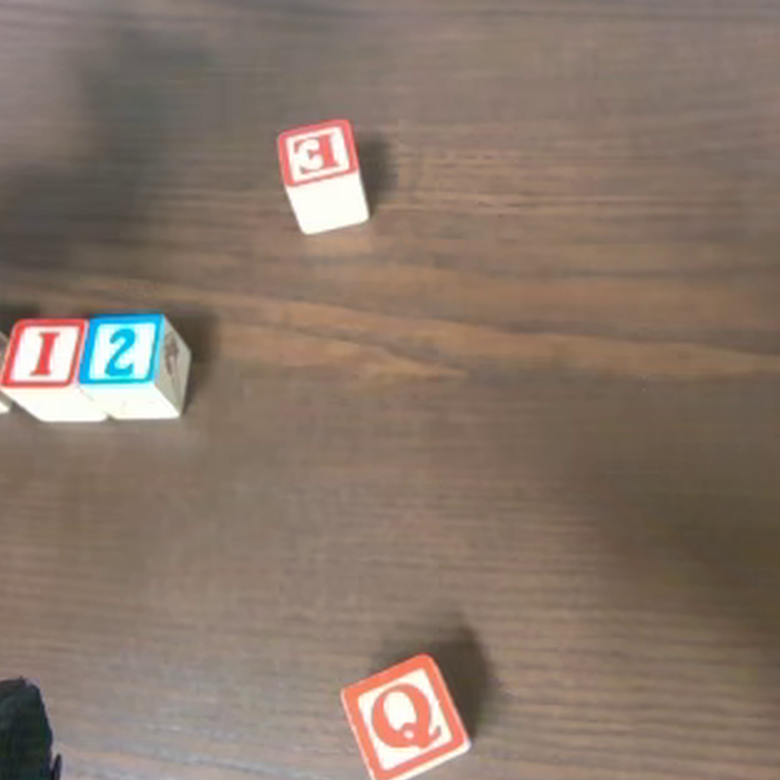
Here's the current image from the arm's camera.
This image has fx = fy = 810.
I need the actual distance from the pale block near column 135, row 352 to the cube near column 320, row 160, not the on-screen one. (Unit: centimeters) 10.6 centimeters
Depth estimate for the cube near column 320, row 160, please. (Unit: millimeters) 325 millimeters
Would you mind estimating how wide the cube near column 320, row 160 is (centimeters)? 3.1 centimeters
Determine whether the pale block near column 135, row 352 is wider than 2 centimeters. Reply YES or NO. YES
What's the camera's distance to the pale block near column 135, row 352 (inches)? 11.7 inches
